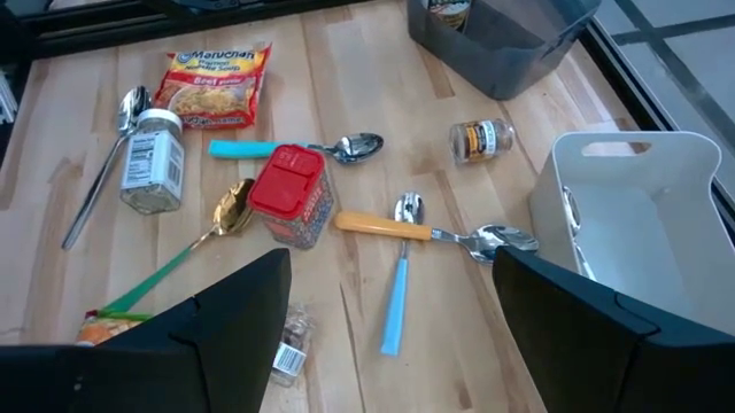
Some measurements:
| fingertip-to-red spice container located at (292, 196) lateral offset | 71 mm to the left. |
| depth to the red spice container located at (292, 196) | 305 mm. |
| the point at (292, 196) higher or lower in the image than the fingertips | Higher. |
